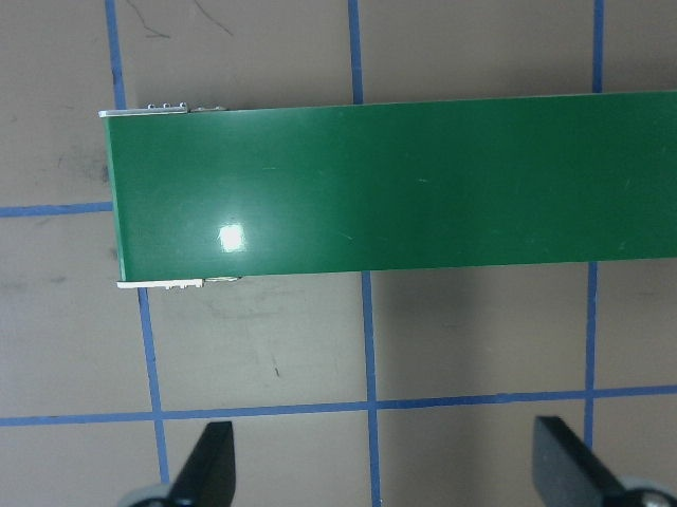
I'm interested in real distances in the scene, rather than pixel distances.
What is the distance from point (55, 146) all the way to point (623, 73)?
1.912 feet

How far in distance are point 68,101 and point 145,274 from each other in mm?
205

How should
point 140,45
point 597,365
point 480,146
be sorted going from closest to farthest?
point 480,146 < point 140,45 < point 597,365

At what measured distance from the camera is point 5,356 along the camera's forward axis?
21.17 inches

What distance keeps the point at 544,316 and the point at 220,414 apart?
370mm

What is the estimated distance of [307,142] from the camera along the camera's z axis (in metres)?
0.44

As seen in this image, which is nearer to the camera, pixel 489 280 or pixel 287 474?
pixel 489 280

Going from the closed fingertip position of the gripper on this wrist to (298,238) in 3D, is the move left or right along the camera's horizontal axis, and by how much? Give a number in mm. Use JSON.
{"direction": "left", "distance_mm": 52}

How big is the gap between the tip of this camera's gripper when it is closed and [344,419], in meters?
0.41

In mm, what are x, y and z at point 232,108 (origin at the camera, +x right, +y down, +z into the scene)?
(-113, -147, 497)

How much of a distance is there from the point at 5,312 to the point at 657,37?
736mm

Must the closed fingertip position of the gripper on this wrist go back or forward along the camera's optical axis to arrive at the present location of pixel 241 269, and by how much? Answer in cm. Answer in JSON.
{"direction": "forward", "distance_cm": 29.0}

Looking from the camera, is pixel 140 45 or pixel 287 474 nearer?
pixel 140 45

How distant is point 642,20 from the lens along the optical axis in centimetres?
48.1

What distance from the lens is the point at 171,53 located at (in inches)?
19.28

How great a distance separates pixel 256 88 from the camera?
49.4 cm

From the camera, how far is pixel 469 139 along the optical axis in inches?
17.06

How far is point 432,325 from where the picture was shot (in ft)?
1.73

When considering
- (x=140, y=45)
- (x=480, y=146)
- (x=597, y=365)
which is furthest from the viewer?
(x=597, y=365)

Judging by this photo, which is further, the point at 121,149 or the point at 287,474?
the point at 287,474

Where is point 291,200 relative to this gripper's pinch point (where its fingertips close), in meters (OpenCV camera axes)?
(-0.059, -0.106, 0.282)

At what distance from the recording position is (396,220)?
0.44m

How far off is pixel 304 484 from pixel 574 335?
34.4 centimetres

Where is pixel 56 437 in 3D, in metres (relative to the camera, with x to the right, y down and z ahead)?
(-0.324, 0.210, 0.551)

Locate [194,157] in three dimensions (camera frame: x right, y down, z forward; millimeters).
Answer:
(-134, -85, 438)

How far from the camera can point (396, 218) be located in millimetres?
443

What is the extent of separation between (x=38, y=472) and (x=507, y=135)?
2.040ft
